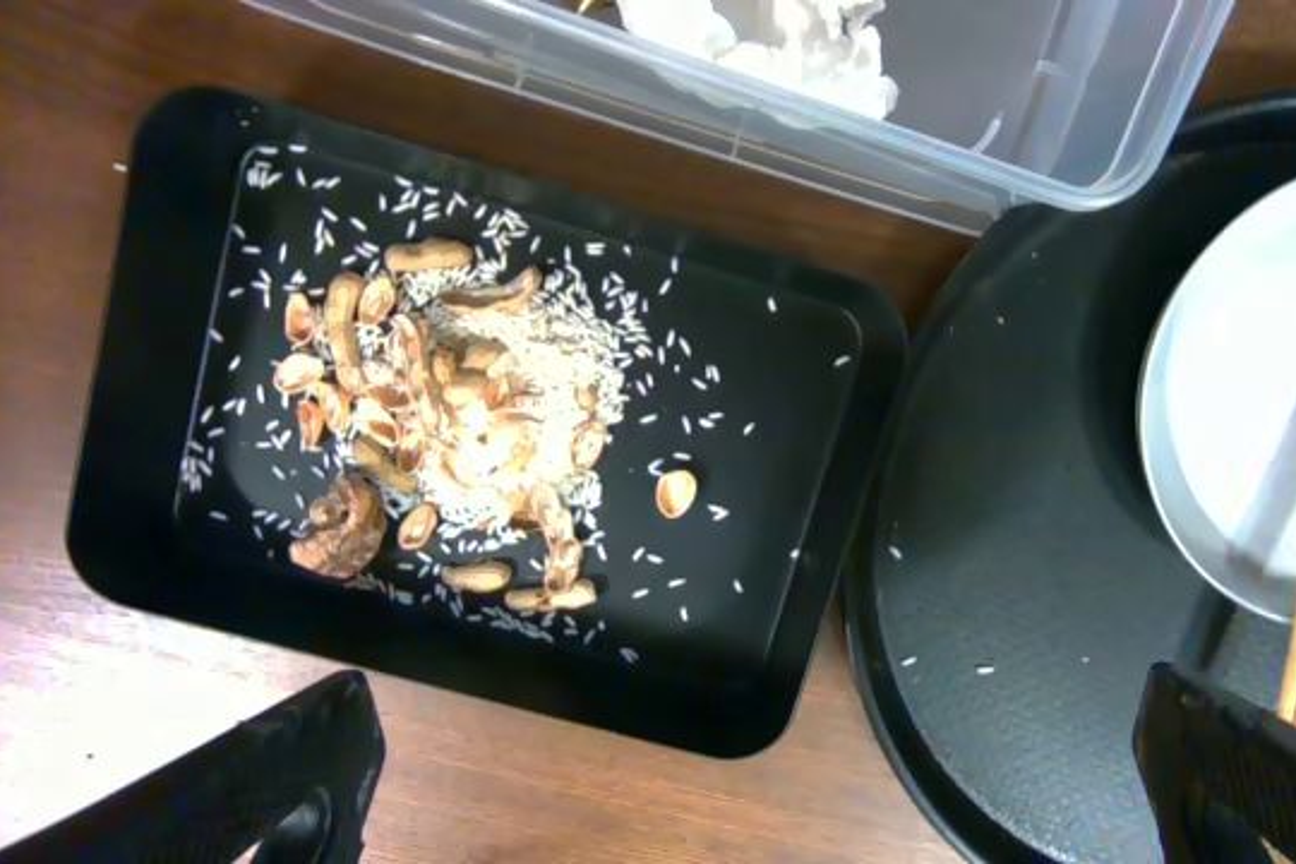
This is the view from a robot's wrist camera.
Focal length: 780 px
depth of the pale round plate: 31.6 cm
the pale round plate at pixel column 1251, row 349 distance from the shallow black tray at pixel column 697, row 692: 27.0 cm
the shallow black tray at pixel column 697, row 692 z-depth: 33.2 cm
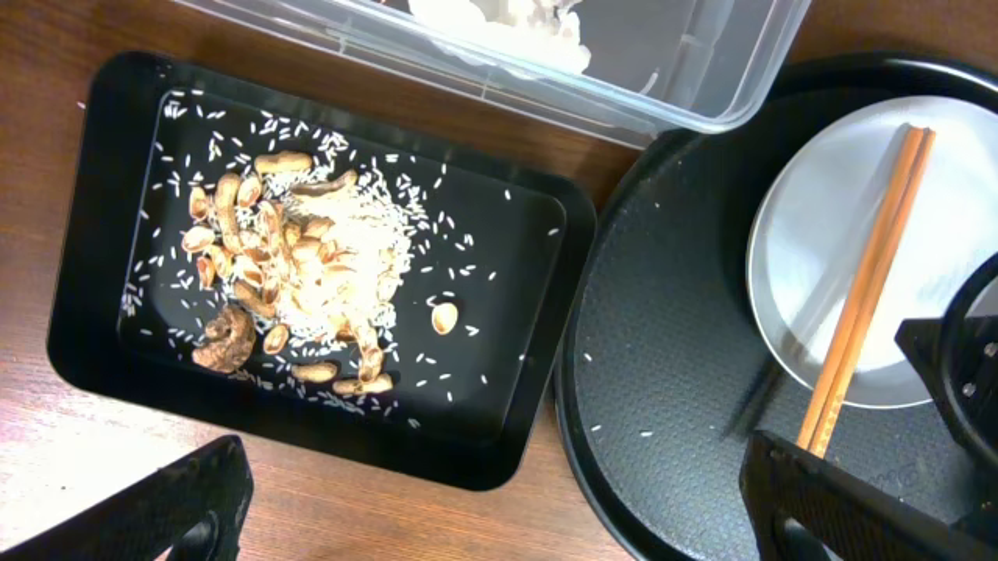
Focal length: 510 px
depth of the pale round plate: 31.1 cm
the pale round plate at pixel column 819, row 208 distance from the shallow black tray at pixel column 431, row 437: 28.4 cm
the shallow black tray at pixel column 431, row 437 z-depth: 33.0 cm
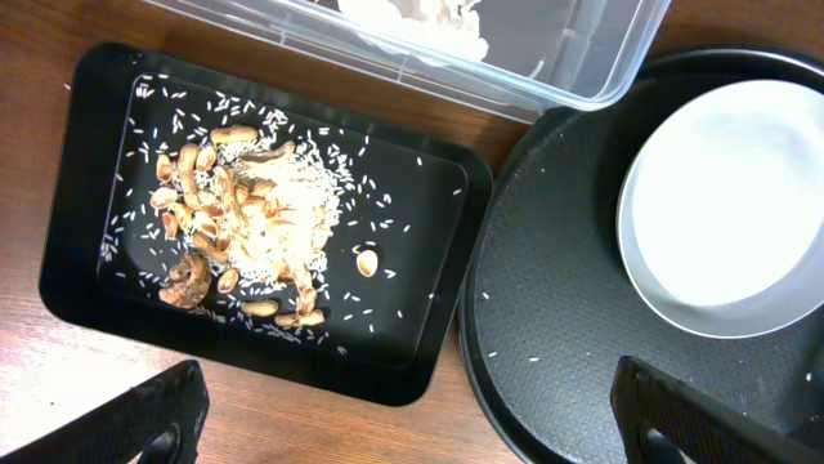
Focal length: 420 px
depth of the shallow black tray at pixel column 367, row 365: 33.1 cm
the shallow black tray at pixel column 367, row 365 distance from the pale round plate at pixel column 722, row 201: 30.2 cm
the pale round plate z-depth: 31.6 cm
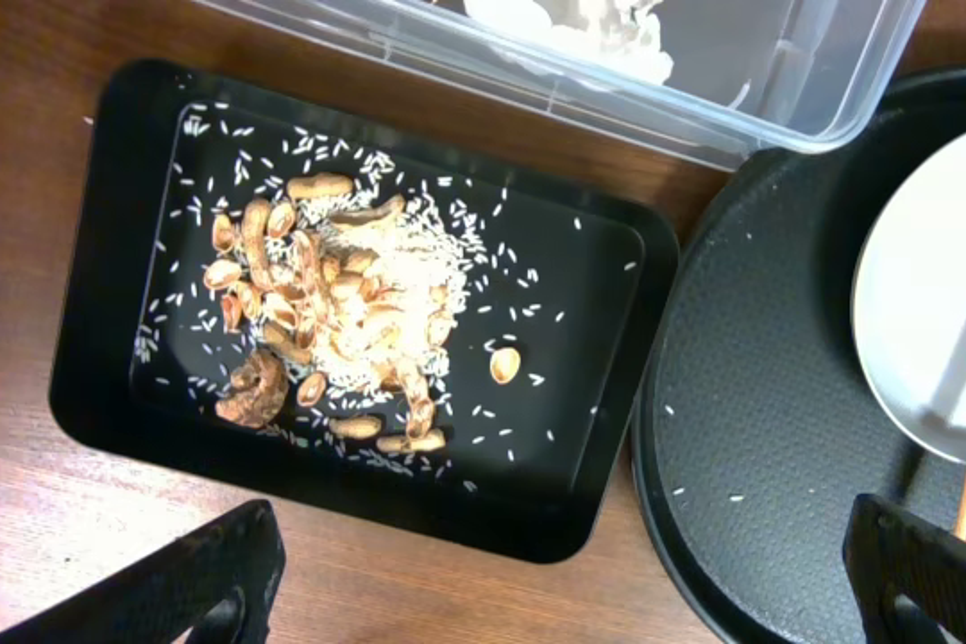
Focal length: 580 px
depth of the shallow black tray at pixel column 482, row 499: 32.9 cm
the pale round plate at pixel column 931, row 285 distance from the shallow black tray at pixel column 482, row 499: 27.6 cm
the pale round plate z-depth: 31.6 cm
